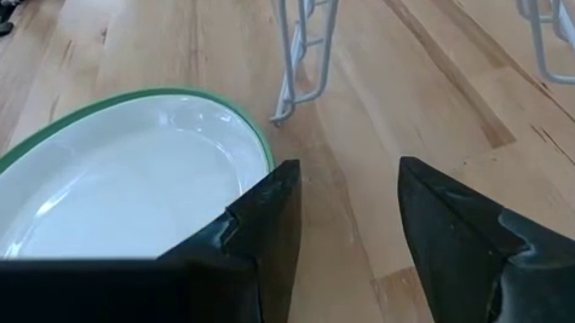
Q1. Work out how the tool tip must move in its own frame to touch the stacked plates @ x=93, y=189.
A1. left 7.0in; down 3.9in; forward 6.4in

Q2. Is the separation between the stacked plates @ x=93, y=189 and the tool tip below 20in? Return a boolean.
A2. true

